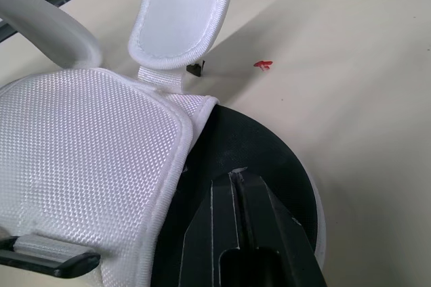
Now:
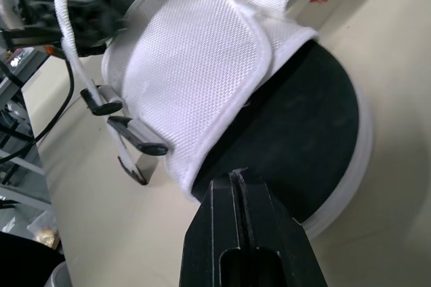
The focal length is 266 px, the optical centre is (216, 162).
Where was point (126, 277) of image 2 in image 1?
out of view
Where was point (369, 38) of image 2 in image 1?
[288, 123]
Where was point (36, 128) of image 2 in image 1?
out of view
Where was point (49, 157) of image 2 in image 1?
out of view
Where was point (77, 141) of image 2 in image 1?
out of view
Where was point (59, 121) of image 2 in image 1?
out of view
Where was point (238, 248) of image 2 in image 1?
on the gripper
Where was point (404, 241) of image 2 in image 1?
out of view
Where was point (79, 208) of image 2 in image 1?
out of view
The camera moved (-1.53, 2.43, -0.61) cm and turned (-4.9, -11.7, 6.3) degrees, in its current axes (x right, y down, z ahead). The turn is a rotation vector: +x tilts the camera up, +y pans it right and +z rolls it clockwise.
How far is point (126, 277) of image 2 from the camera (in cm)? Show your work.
In image 1: out of view, so can't triangulate
Depth by eye ≈ 13.6 cm
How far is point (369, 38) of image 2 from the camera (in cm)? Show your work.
In image 1: (288, 123)
Lens distortion: small
With the camera's turn undone = (288, 123) rotated by (4.9, 11.7, -6.3) degrees = (346, 84)
Disparity in y = 84 − 38 = 46 px
Pixels from centre = 84 − 162 = -78 px
Depth = (focal length × move down − pixels from centre × move ahead) / disparity = (266 × 2.43 − (-78) × (-0.61)) / 46 = (646.38 − 47.58) / 46 = 598.8 / 46 = 13.0 cm
